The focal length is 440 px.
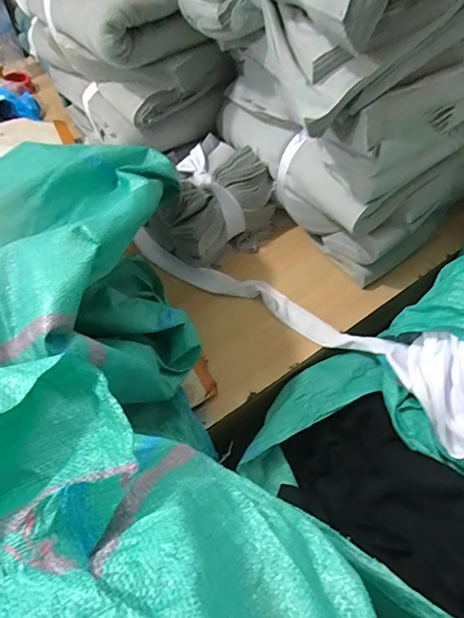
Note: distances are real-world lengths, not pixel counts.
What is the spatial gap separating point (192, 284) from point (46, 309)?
0.425 meters

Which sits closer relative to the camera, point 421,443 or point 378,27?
point 378,27

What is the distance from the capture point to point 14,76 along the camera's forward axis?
1.151 m

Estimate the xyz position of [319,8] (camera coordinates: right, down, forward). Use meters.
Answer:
(0.094, -0.321, 0.466)

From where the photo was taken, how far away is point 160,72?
0.731m

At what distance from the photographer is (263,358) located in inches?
28.53

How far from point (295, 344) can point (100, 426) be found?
1.551 ft

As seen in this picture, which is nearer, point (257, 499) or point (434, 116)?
point (257, 499)

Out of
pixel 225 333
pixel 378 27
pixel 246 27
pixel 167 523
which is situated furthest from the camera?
pixel 225 333

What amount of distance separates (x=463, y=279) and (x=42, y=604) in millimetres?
573

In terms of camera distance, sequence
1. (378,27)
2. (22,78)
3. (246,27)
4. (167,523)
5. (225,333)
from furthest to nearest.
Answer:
(22,78), (225,333), (246,27), (378,27), (167,523)

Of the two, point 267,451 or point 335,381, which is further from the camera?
point 335,381

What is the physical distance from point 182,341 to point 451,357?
357 millimetres

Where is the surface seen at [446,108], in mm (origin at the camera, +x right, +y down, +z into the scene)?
(288, -269, 584)

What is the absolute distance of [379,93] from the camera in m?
0.554

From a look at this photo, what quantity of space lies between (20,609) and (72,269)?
267 millimetres

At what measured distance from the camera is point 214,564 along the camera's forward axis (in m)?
0.269

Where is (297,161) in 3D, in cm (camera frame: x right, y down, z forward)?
(11.4, -25.6, 75.4)

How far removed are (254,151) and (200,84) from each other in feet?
0.512

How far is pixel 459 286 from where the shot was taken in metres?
0.575

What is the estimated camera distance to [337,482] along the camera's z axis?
0.602 meters

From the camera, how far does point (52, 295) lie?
382 millimetres

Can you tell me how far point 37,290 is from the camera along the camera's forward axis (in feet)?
1.276
